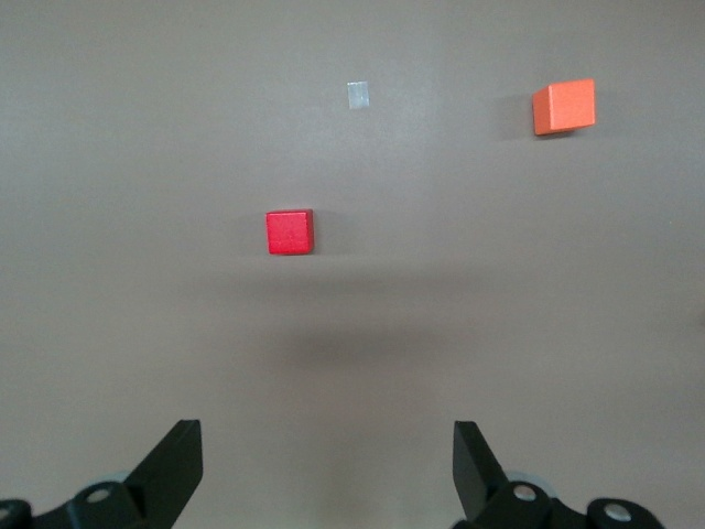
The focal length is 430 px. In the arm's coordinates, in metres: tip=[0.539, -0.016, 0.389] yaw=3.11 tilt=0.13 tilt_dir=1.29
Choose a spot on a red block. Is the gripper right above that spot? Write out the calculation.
Red block: at (290, 228)
Going straight down, the gripper lands at: (357, 251)
Error right in the picture ≈ -0.077 m
Error up in the picture ≈ 0.036 m
Picture right, in the arm's axes = (cos(yaw), sin(yaw)) = (cos(3.11), sin(3.11)) = (-1.000, 0.032)
Picture up, in the arm's axes = (-sin(yaw), cos(yaw)) = (-0.032, -1.000)
Move = error right · picture right + error up · picture up = -0.077 · (-1.000, 0.032) + 0.036 · (-0.032, -1.000) = (0.076, -0.038) m
New position = tip + move = (0.539, -0.016) + (0.076, -0.038) = (0.615, -0.054) m
Length of the move = √(0.076² + (-0.038)²) = 0.085 m
Lined up (within 0.02 m)? 0.085 ≥ 0.02, so no
